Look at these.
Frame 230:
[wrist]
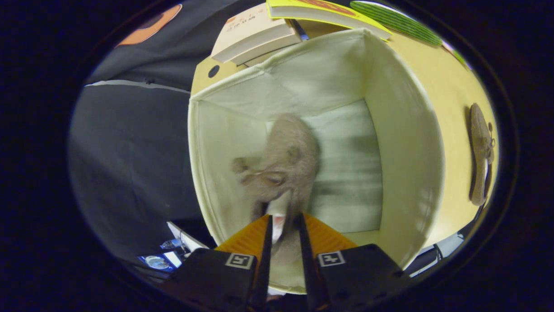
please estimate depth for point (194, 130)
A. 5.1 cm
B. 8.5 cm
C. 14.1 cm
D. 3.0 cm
C
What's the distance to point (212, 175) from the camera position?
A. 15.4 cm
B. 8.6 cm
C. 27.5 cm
A
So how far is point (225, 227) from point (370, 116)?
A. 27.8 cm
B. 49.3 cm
A
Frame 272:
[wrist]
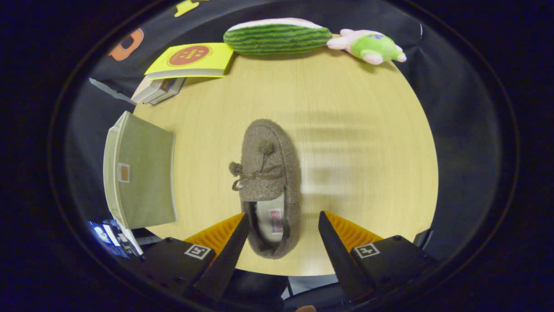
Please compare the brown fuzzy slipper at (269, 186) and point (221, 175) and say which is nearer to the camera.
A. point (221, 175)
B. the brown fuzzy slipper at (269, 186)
B
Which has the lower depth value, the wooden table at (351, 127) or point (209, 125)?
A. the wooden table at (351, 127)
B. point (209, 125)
A
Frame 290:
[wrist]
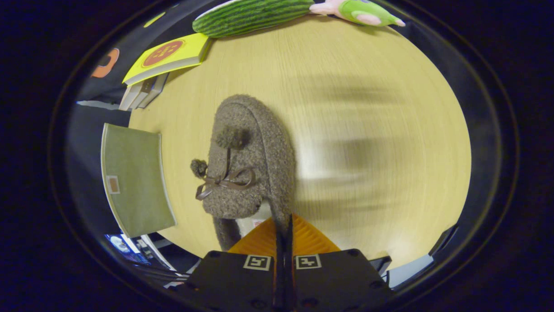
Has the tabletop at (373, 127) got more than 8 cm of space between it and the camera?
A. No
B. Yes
B
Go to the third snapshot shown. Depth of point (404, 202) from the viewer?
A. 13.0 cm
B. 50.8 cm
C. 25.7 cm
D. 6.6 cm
A
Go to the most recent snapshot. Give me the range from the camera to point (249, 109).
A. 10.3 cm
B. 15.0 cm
B
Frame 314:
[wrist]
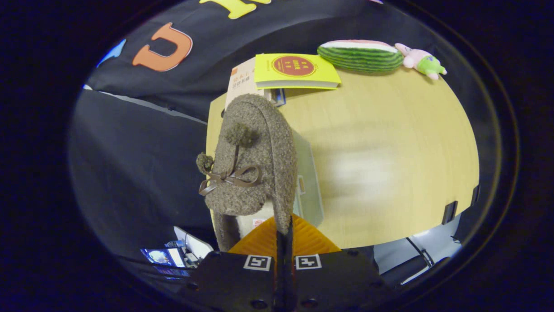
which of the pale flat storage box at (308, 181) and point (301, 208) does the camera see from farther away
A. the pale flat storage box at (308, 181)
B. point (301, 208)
A
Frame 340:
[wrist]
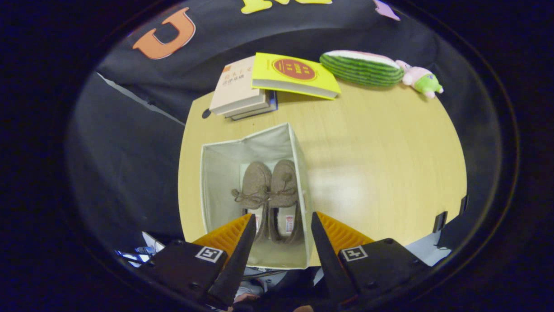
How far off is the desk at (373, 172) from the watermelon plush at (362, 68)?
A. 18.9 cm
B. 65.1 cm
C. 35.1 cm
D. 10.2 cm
C
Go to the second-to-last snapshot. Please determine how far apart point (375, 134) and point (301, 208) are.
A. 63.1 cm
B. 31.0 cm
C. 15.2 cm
B
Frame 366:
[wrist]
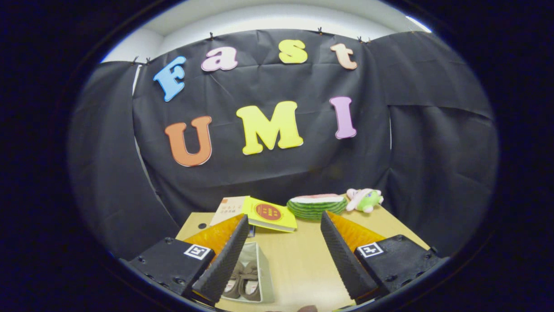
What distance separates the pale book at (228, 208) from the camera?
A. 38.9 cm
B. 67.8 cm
B
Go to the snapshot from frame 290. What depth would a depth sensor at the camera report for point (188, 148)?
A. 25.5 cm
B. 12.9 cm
A
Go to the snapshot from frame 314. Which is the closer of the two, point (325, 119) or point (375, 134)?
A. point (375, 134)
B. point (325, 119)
A
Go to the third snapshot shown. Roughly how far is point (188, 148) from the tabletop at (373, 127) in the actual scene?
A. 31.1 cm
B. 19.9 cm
A
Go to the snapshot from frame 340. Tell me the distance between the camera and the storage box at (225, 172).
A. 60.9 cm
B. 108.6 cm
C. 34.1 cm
C
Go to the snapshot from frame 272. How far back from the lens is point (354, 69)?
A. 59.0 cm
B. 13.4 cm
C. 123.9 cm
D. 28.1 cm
D
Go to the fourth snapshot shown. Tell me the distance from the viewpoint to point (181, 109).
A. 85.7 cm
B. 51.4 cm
A
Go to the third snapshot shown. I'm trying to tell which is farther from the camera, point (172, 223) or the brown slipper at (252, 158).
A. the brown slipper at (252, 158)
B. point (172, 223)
B
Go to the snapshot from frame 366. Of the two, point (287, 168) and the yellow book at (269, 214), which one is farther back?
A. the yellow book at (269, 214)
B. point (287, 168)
B
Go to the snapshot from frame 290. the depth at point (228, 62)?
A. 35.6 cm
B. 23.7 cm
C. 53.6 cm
B
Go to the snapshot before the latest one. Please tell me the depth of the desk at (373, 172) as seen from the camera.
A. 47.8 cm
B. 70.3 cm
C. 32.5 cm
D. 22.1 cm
C
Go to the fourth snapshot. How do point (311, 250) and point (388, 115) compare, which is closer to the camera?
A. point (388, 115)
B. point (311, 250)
B
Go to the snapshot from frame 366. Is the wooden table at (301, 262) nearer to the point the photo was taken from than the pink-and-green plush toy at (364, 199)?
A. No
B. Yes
B
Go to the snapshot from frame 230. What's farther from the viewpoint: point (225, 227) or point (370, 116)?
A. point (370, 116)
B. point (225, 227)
A
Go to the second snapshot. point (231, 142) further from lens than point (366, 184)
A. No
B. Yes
B
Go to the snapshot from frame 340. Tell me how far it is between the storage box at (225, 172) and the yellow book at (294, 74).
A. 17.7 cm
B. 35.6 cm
B
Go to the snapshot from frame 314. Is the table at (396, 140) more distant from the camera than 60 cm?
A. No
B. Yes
A
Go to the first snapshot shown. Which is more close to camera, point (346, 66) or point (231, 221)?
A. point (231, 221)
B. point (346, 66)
B
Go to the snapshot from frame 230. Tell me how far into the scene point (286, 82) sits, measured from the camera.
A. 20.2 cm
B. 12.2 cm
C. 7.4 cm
B
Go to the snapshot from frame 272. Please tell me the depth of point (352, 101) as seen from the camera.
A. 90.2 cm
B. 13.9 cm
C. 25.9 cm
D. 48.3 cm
C
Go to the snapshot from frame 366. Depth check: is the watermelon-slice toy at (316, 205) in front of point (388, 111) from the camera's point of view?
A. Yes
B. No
A
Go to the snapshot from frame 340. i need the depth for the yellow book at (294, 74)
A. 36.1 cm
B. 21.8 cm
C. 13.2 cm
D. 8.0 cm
A
